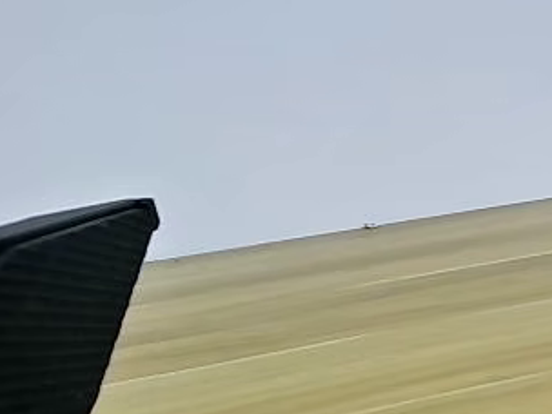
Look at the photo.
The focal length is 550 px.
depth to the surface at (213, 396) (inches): 18.6
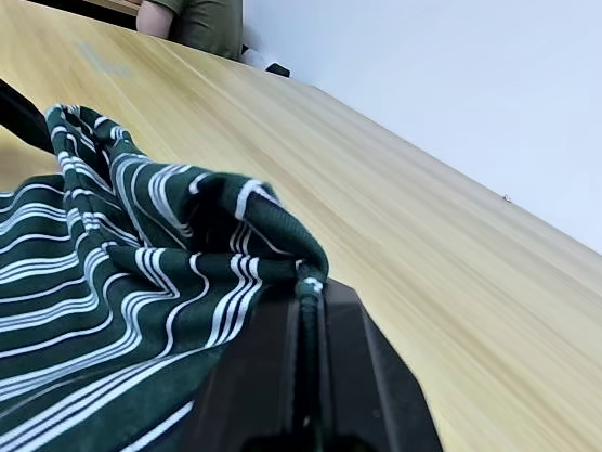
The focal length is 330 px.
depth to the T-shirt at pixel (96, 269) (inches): 6.3
